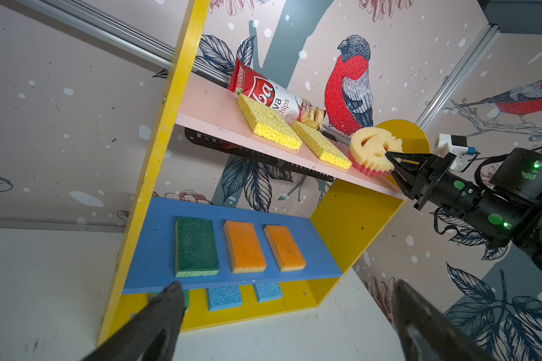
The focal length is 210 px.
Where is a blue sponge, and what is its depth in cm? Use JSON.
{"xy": [224, 297], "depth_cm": 48.5}
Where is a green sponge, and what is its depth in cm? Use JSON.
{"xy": [197, 263], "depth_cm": 37.0}
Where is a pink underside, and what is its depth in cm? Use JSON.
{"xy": [366, 170], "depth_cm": 41.9}
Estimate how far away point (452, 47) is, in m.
0.711
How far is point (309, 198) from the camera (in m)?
0.836
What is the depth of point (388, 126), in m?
0.560
